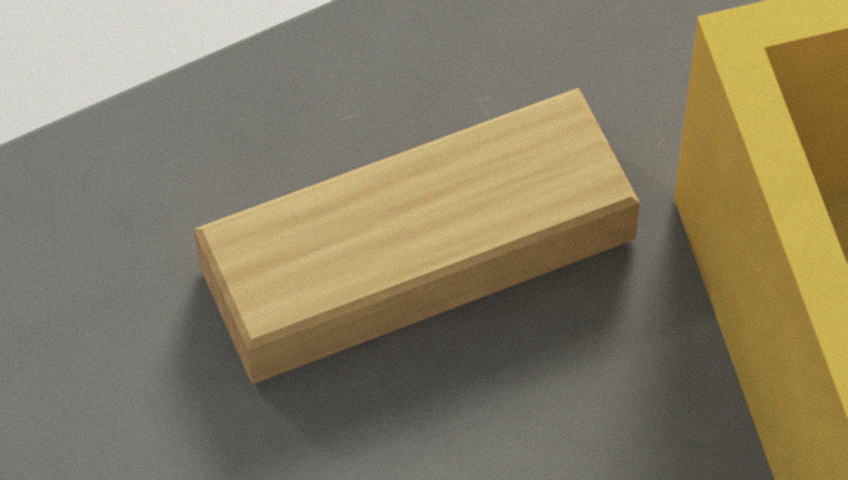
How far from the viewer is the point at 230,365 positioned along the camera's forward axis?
2.236 feet

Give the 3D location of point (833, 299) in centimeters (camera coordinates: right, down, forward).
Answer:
(8.0, 1.2, 60.4)

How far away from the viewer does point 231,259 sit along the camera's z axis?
672 millimetres

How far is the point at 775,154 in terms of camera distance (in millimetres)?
620

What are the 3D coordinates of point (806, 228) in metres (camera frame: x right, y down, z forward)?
(0.076, -0.002, 0.612)

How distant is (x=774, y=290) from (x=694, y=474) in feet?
0.20

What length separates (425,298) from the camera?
26.65 inches

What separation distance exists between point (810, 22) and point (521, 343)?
0.10m

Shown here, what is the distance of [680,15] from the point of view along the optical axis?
2.382ft

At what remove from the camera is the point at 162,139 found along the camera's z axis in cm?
71.0

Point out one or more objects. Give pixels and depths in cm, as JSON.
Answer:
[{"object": "block", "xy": [416, 234], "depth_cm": 67.5}]

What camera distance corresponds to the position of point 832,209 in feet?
2.29

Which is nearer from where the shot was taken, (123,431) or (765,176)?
(765,176)

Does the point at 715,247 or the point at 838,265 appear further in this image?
the point at 715,247

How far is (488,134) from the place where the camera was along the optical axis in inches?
27.07

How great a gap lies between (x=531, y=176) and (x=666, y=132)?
0.144 feet

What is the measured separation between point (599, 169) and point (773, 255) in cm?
7.3
